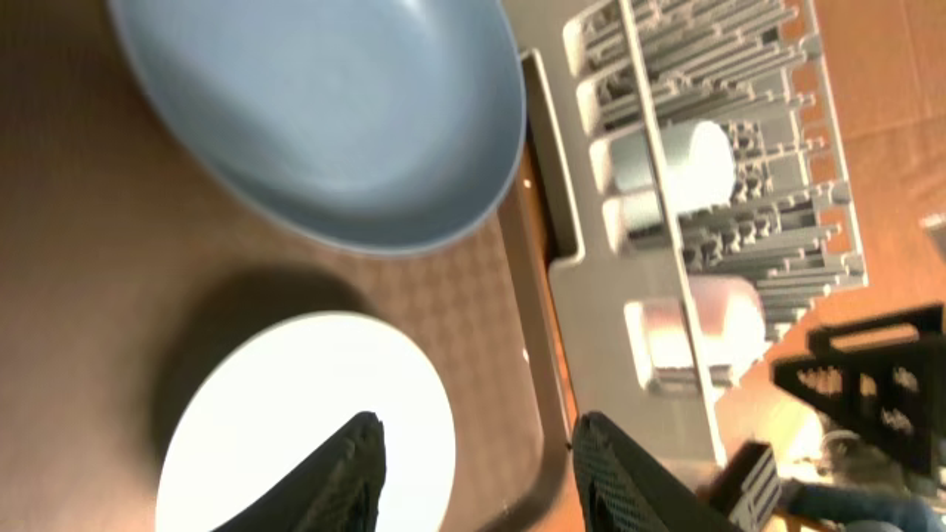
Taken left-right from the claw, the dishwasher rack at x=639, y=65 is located 0.097 m to the right.
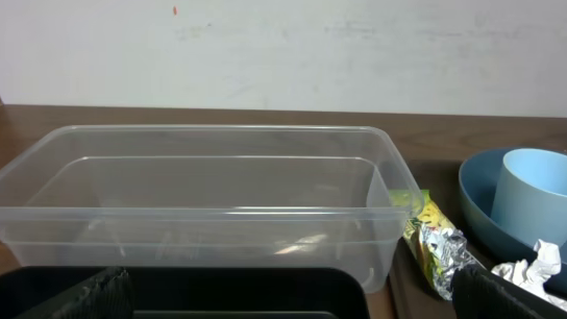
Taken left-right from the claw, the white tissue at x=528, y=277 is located 0.168 m to the right.
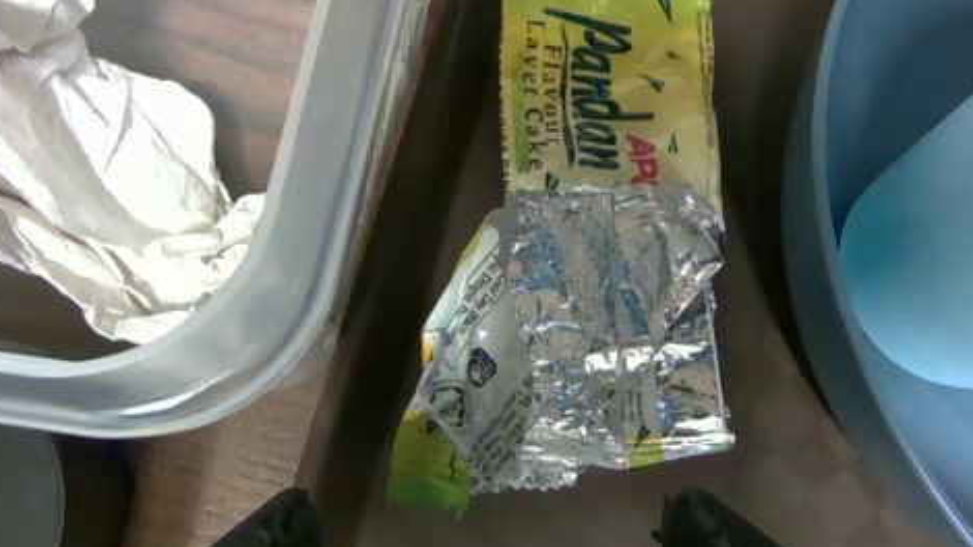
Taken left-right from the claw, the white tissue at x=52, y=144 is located 0.083 m to the left.
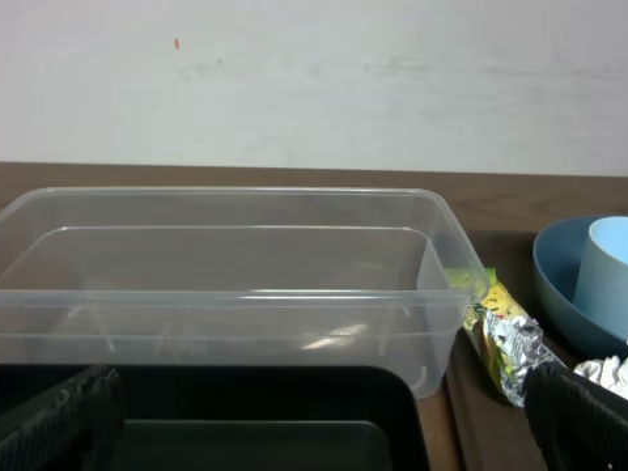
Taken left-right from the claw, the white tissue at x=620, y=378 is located 0.169 m to the right.
